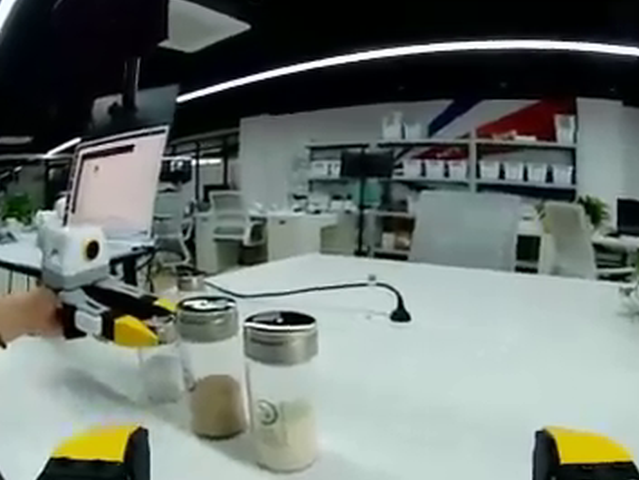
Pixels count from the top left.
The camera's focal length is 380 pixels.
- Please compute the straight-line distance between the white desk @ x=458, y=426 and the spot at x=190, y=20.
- approximately 11.5 feet
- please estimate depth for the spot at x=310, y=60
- approximately 13.1 feet
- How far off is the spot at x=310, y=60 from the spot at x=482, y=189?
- approximately 9.0 feet
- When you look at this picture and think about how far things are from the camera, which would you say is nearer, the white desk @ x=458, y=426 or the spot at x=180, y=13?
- the white desk @ x=458, y=426
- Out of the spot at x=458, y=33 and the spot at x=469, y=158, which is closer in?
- the spot at x=458, y=33
